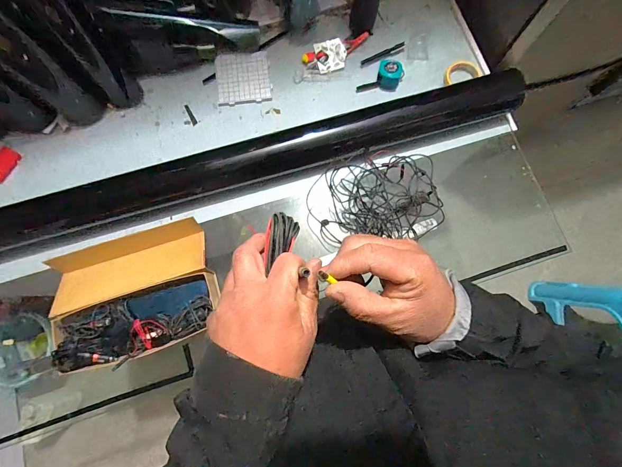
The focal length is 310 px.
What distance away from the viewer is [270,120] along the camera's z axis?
85.7cm

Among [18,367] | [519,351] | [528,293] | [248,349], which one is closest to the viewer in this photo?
[248,349]

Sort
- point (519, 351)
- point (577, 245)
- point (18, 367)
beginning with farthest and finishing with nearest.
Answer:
1. point (577, 245)
2. point (18, 367)
3. point (519, 351)

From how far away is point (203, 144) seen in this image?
866 millimetres

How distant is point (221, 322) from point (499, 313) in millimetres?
262

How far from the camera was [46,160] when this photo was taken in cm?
82.2

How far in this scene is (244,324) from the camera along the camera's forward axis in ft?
0.825

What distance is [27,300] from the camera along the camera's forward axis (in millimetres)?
1204

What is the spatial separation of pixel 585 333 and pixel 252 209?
58.01 inches

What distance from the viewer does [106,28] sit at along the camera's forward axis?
0.718 meters

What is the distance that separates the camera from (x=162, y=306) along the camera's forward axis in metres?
0.739

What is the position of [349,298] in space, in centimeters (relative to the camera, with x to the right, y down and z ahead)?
(3.1, 5.3, 25.2)

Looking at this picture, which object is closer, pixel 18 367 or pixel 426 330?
pixel 426 330

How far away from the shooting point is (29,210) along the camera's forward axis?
0.830m

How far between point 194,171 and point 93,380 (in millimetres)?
1177

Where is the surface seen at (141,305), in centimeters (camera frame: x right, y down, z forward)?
(-39.8, 16.9, 72.9)

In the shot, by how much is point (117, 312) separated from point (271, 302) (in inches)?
24.70

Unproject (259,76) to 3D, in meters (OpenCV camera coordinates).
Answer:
(-0.141, -0.434, 0.859)

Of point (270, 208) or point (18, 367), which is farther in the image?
point (18, 367)

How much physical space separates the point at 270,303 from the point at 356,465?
0.436ft

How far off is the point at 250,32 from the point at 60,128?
22.54 inches

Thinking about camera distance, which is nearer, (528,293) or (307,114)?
(307,114)

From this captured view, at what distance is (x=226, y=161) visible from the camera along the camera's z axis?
0.892 m
